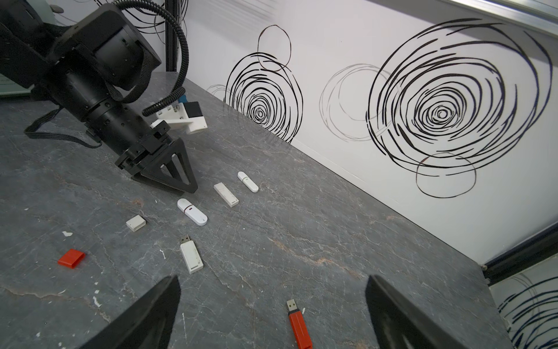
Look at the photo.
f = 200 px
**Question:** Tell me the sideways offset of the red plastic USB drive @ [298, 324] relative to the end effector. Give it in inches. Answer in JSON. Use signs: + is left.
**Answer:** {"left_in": -1.2}

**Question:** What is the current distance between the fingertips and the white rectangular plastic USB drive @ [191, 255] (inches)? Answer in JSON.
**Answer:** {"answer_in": 8.4}

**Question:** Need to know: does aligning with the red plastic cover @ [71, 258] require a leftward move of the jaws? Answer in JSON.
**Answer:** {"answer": true}

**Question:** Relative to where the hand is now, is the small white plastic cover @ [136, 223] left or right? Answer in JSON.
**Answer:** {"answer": "left"}

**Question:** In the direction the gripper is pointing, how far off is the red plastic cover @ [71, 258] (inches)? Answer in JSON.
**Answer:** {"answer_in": 3.7}

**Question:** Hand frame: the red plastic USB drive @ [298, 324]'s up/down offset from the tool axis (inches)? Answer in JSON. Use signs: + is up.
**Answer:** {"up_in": -7.2}

